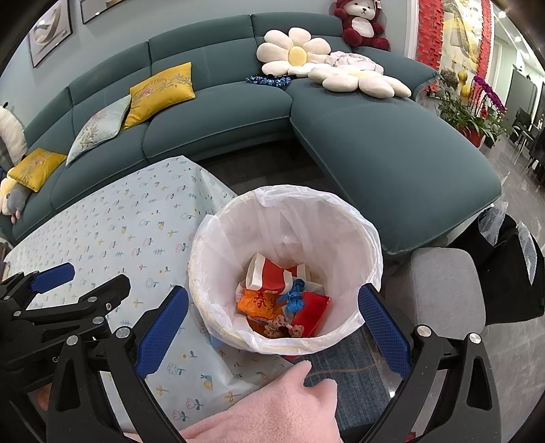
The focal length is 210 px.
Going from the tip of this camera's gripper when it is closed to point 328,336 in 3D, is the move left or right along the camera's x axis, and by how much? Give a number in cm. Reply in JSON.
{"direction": "right", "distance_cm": 5.6}

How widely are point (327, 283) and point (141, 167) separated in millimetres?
902

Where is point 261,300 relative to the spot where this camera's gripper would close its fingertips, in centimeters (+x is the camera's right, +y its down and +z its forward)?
(-2.5, 10.0, 26.0)

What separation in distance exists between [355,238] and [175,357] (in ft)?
1.00

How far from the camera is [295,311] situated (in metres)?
0.38

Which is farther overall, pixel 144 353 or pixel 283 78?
pixel 283 78

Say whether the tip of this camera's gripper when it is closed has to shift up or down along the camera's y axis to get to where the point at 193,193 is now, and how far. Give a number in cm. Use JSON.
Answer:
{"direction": "up", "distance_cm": 10.9}

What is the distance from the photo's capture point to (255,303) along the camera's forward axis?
38.2 cm

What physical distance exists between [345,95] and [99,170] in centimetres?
115.2

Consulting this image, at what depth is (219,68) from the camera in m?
1.00

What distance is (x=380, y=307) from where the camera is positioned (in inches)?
3.38

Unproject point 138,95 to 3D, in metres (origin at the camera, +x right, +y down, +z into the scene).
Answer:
(-0.772, -0.763, 0.835)

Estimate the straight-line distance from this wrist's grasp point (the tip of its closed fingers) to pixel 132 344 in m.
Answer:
0.09

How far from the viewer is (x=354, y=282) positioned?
0.985 ft

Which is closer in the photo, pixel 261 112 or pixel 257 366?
pixel 257 366

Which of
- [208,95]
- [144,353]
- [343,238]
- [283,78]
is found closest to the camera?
[144,353]

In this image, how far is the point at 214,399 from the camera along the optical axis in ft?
0.60

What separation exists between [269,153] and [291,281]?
965 millimetres

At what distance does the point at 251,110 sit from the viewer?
31.77 inches

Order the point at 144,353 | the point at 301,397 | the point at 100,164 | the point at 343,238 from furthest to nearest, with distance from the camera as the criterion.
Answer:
1. the point at 100,164
2. the point at 343,238
3. the point at 301,397
4. the point at 144,353

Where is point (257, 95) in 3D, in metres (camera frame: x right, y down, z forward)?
(-0.075, -0.609, 0.824)

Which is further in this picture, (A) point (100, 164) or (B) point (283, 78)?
(B) point (283, 78)

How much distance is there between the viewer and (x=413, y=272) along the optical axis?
1.426 feet

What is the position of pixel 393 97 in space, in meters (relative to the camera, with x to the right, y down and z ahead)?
(0.537, -0.590, 0.701)

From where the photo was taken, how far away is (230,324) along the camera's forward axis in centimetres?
22.0

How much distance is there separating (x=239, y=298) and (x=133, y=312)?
20.8cm

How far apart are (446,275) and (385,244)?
21.3 cm
